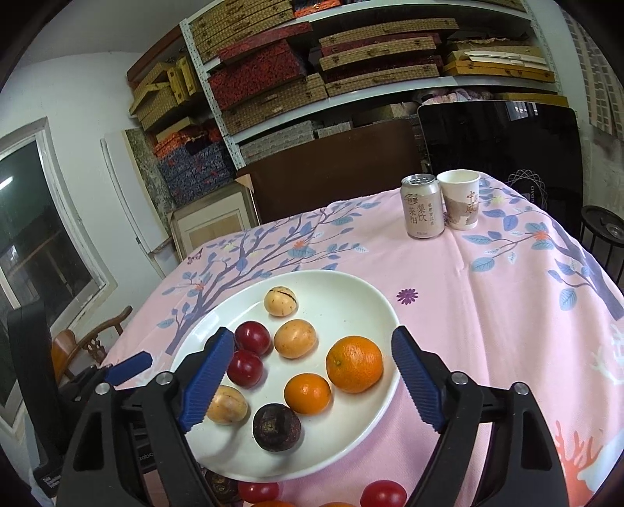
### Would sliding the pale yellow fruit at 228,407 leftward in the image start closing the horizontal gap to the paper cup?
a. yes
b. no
b.

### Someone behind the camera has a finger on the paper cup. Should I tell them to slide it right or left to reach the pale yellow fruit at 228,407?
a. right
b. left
b.

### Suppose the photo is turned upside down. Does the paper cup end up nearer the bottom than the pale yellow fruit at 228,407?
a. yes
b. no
a.

